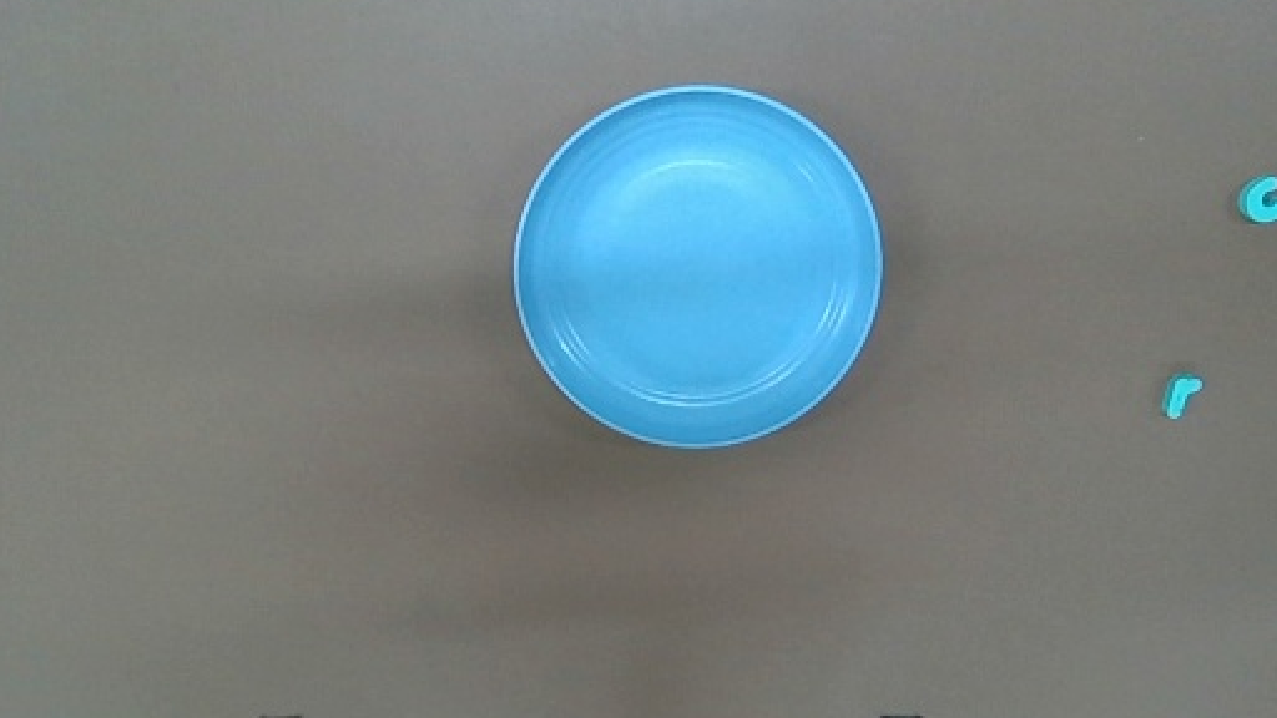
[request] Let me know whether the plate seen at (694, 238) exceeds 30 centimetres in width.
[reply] no
